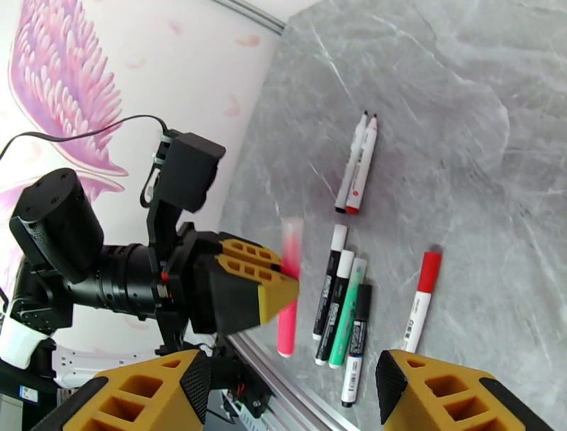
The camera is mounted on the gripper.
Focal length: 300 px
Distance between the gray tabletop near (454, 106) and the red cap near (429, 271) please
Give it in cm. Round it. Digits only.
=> 18
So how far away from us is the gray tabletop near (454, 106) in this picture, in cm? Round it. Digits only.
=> 27
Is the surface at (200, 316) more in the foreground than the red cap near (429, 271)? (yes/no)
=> Yes
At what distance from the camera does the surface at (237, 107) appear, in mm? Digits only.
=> 700
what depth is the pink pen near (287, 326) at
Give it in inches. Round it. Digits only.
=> 9
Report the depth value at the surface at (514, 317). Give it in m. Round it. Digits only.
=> 0.18
